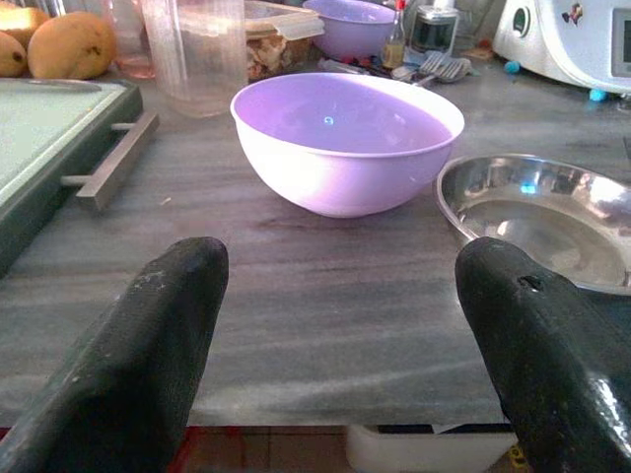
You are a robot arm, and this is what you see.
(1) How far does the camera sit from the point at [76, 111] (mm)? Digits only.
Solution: 323
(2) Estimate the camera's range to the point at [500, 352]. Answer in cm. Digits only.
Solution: 7.7
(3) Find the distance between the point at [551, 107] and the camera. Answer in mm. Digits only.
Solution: 461
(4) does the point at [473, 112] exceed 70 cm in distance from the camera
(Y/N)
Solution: N
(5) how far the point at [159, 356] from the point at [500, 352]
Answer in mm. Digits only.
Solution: 63
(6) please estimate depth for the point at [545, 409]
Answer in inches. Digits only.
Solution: 2.5
